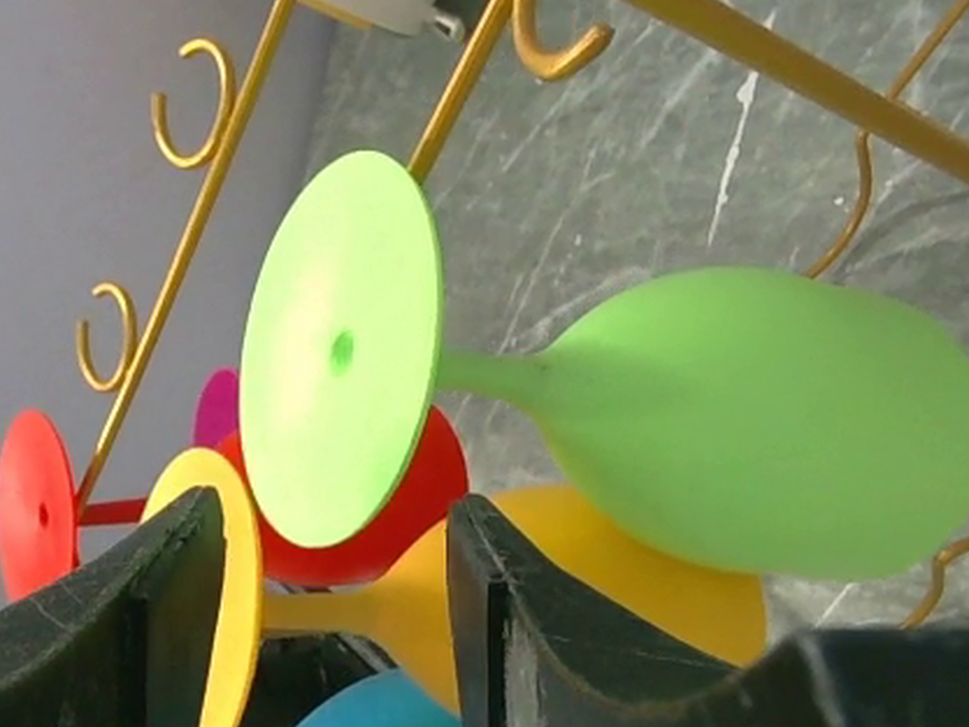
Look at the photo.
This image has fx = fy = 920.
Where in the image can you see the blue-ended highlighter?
No blue-ended highlighter in this image.
